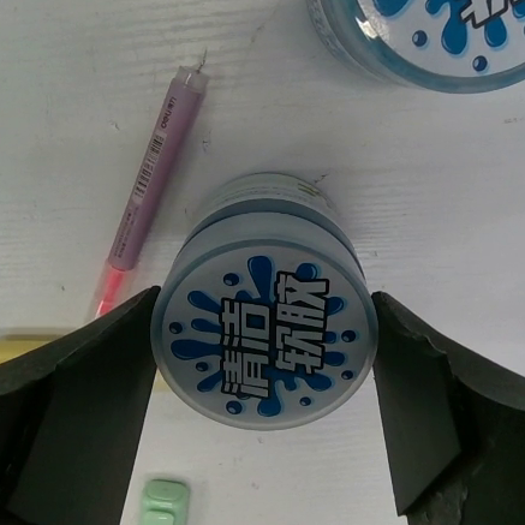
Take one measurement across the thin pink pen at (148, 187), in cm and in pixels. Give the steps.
Physical span ~ 1.1 cm
Edge pixels: (134, 182), (163, 193)
Span in pixels = sqrt((163 - 134)**2 + (193 - 182)**2) = 31 px
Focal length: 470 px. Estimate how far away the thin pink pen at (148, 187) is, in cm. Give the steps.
Distance from the camera = focal length * physical span / span in pixels = 470 * 1.1 / 31 = 16.7 cm
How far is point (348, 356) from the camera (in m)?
0.13
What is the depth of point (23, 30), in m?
0.16
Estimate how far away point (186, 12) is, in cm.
16.0
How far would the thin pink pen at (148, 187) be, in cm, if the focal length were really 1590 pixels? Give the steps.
Distance from the camera = focal length * physical span / span in pixels = 1590 * 1.1 / 31 = 56.4 cm
